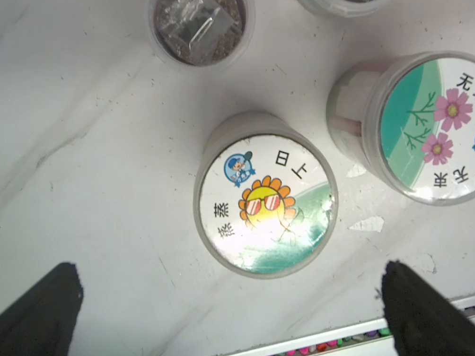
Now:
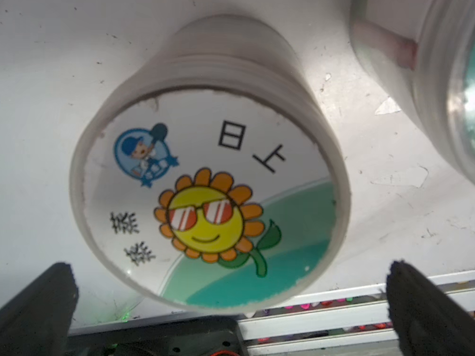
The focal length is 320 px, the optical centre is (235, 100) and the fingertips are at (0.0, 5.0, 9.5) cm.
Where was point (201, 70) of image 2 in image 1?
[267, 127]
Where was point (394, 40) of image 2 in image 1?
[351, 123]
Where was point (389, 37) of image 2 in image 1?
[348, 122]
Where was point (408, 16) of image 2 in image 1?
[355, 111]
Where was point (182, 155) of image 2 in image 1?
[258, 168]
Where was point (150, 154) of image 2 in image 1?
[241, 168]
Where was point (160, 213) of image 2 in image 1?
[241, 203]
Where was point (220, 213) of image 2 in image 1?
[273, 203]
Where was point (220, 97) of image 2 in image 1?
[278, 139]
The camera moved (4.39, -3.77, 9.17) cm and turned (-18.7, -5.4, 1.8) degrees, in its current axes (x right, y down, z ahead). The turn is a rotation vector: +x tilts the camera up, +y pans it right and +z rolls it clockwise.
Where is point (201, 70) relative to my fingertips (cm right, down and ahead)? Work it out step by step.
In image 1: (267, 127)
Lens distortion: small
With the camera's turn undone = (267, 127) rotated by (18.7, 5.4, -1.8) degrees = (299, 19)
Disparity in x = 299 - 201 = 98 px
Pixels from centre = 299 - 235 = 64 px
Depth = (focal length × move right - pixels from centre × move ahead) / disparity = (320 × 4.39 - 64 × 9.17) / 98 = (1404.8 - 586.88) / 98 = 817.92 / 98 = 8.3 cm
Right of the camera = (x - centre x) × depth / focal length = (201 - 235) × 8.3 / 320 = -0.9 cm
Down from the camera = (y - centre y) × depth / focal length = (70 - 100) × 8.3 / 320 = -0.8 cm
From the fingertips = (right, down, depth) - fingertips = (-0.9, -0.8, 8.3) - (0.0, 5.0, 9.5) = (-0.9, -5.8, -1.2) cm
Between the fingers? no
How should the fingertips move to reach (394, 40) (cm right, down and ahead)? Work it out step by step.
In image 1: (351, 123)
Lens distortion: small, but non-square pixels can throw off triangulation
Depth by eye ≈ 10.3 cm
Right of the camera ≈ 5.2 cm
Down from the camera ≈ -1.8 cm
From the fingertips = (right, down, depth) - fingertips = (5.2, -1.8, 10.3) - (0.0, 5.0, 9.5) = (5.2, -6.8, 0.8) cm
Between the fingers? no
